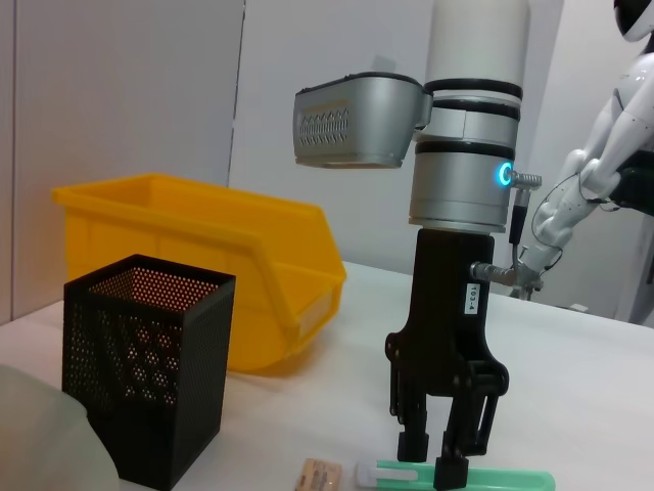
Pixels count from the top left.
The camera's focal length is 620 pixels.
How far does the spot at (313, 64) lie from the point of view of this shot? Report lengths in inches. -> The camera is 33.3 in from the spot at (313, 64).
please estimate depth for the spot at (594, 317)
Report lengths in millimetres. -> 762 mm.
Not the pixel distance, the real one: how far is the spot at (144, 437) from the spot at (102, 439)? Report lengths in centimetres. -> Just about 2.7 cm.
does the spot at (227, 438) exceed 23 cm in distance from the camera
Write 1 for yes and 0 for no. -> 1
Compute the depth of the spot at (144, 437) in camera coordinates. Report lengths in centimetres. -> That's 35.0 cm.
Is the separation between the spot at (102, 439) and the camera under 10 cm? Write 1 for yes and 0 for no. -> 0
